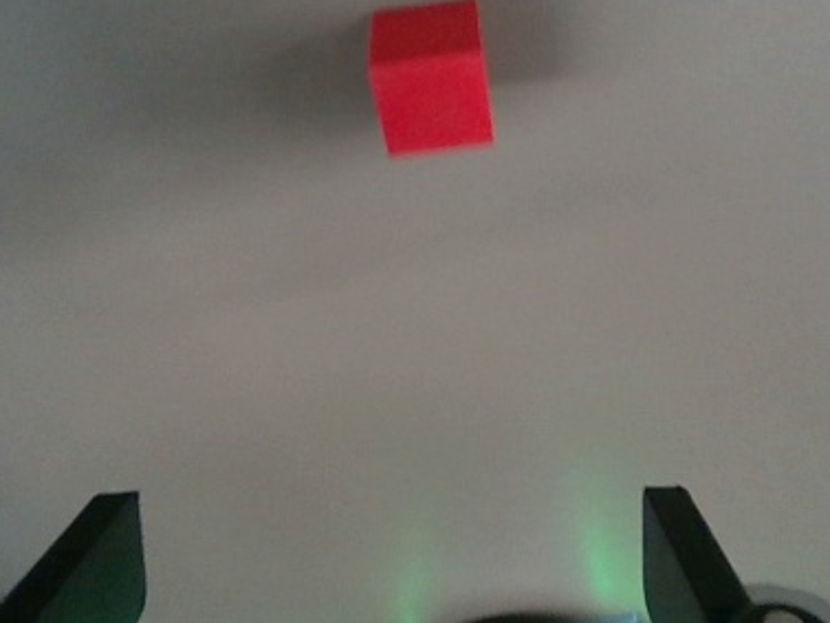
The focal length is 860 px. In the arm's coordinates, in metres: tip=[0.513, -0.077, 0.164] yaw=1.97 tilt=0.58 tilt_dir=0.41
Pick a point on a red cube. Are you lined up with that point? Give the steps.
Red cube: at (428, 49)
Spot straight below the gripper: (406, 104)
Error right in the picture: about 0.008 m
Error up in the picture: about 0.015 m
Picture right, in the arm's axes = (cos(yaw), sin(yaw)) = (cos(1.97), sin(1.97)) = (-0.389, 0.921)
Picture up, in the arm's axes = (-sin(yaw), cos(yaw)) = (-0.921, -0.389)
Move = error right * picture right + error up * picture up = 0.008 * (-0.389, 0.921) + 0.015 * (-0.921, -0.389) = (-0.017, 0.002) m
New position = tip + move = (0.513, -0.077) + (-0.017, 0.002) = (0.496, -0.075) m
Distance to move = sqrt((-0.017)^2 + 0.002^2) = 0.017 m
Lined up (within 0.02 m)? 0.017 < 0.02, so yes
